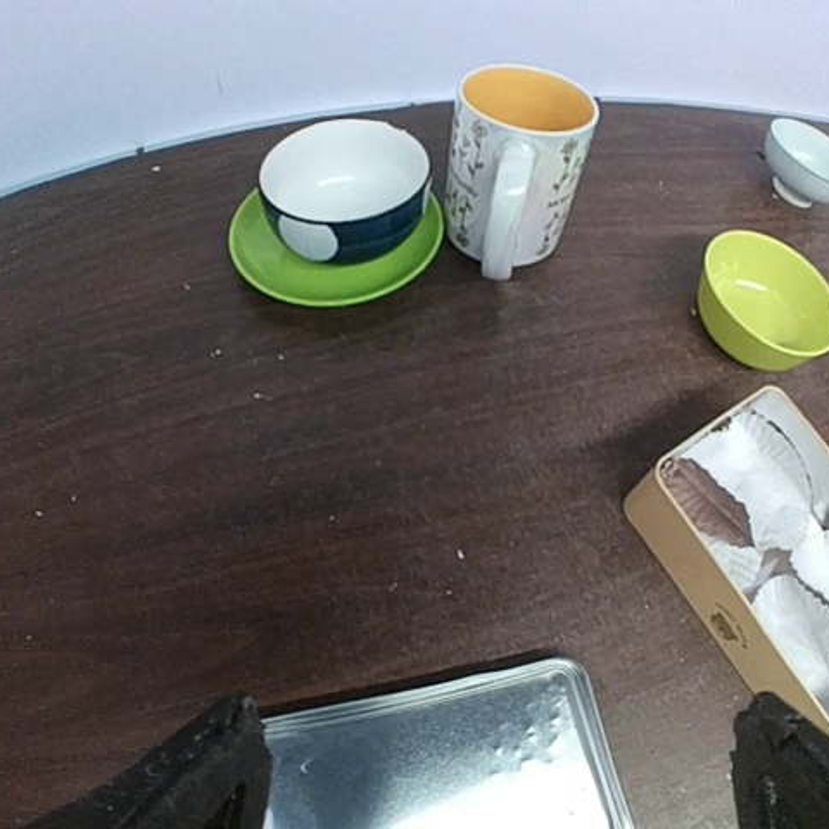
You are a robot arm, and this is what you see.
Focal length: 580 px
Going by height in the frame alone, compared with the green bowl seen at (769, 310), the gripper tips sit lower.
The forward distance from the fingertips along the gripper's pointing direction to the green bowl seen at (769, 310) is 35.4 cm.
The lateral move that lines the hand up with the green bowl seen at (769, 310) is 20.8 cm to the right.
